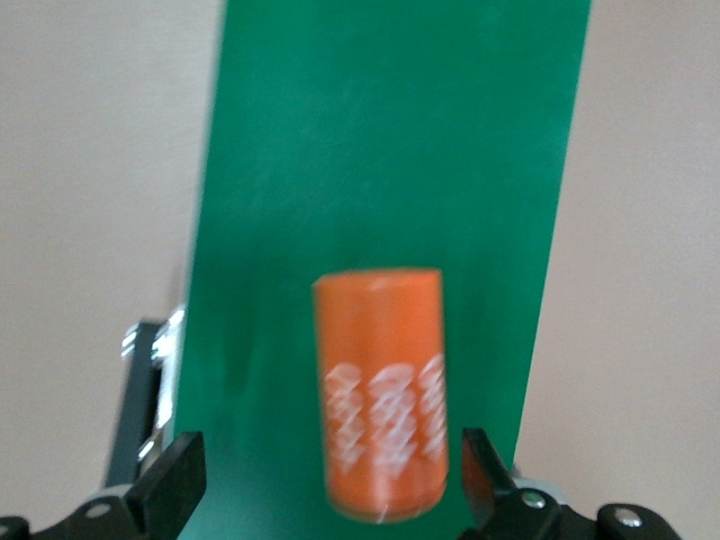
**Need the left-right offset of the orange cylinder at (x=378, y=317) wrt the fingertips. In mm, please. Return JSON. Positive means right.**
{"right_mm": 15}

